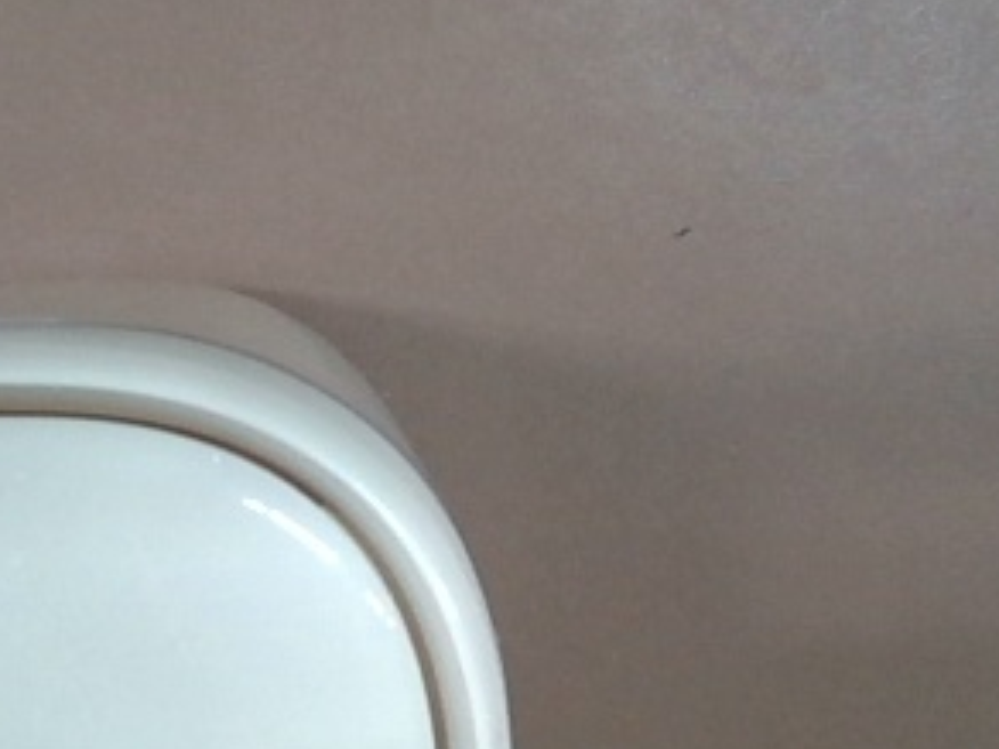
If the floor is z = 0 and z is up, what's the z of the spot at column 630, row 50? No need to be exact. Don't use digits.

zero inches

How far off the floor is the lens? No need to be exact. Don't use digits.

eleven inches

